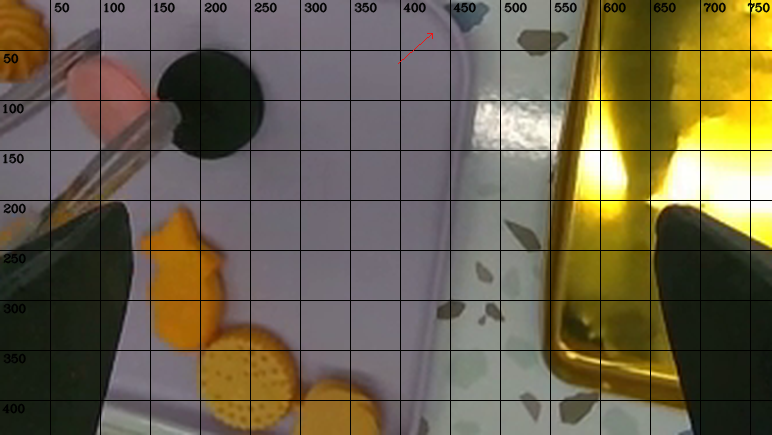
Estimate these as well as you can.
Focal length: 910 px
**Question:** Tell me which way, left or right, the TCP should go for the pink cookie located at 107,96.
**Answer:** left

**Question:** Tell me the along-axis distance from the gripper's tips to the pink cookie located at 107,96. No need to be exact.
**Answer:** about 157 mm

